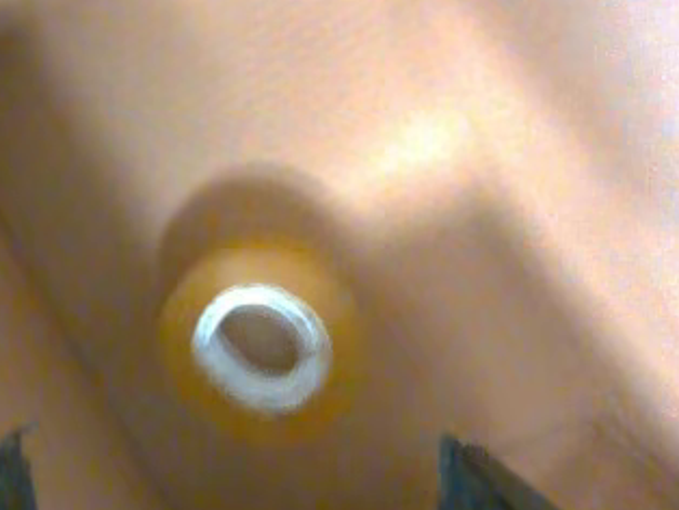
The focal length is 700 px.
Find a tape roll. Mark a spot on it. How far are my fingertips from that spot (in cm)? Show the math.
Where the fingertips would meet: at (238, 478), depth ≈ 9.5 cm
Tape roll: at (269, 394), depth ≈ 20.6 cm
Ahead = object depth - fingertip depth = 20.6 - 9.5 = 11.1 cm
Right of the fingertips ≈ 0.9 cm
Down from the fingertips ≈ 1.6 cm
Straight-line distance = √(ahead² + right² + down²) = √(11.1² + 0.9² + 1.6²) = 11.3 cm
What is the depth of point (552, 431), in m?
0.210
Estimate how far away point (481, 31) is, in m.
0.190
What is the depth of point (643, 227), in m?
0.197
